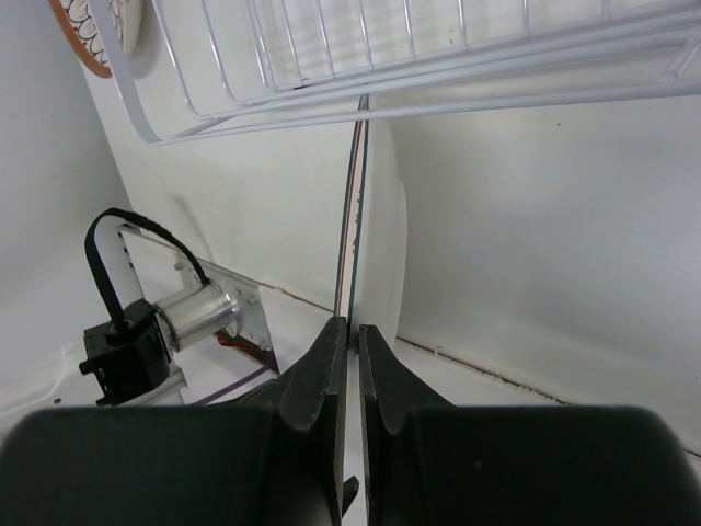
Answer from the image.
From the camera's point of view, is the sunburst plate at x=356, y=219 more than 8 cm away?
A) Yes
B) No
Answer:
A)
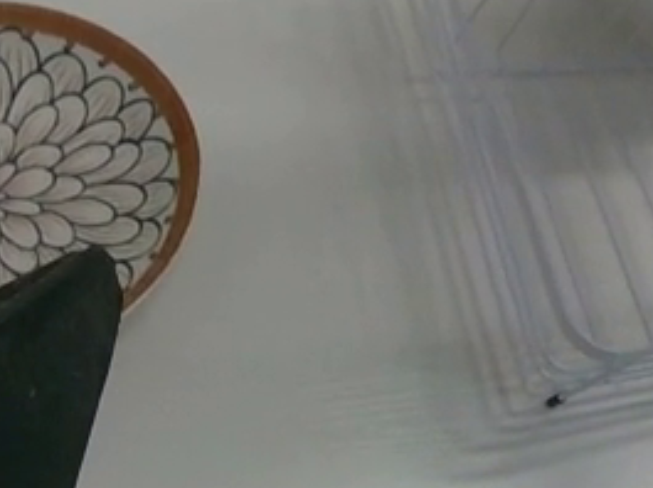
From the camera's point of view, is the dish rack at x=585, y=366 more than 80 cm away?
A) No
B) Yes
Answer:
A)
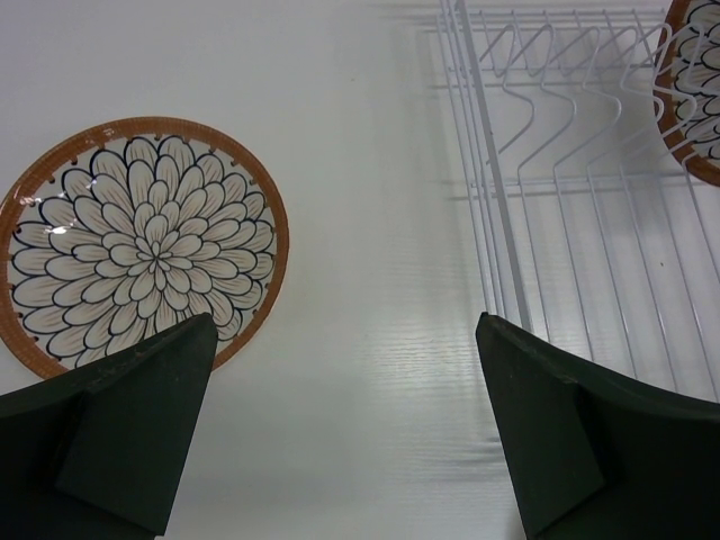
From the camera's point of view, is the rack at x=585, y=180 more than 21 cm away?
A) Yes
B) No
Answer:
A)
